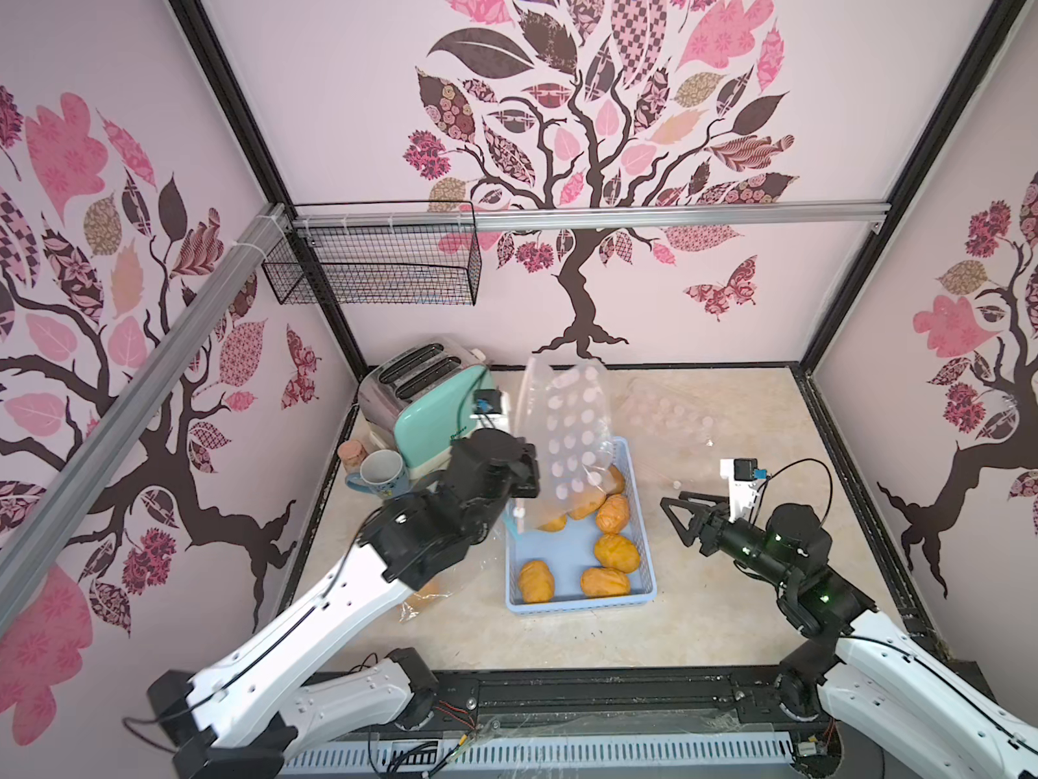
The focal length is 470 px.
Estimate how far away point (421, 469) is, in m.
0.99
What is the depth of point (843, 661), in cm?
56.1
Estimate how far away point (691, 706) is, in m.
0.76
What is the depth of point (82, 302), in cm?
54.8
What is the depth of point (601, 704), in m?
0.76
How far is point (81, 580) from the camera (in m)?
0.55
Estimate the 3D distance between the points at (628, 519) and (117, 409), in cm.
79.7
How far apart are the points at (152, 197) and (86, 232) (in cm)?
11.9
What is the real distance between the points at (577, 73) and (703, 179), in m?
0.30
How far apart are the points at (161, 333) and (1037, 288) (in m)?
1.24
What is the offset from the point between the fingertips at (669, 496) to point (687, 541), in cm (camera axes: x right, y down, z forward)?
1.0, 5.0, -7.5
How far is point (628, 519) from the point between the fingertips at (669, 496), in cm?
21.0
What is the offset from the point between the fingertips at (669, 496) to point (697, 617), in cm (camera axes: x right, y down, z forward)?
6.9, 23.2, 9.3
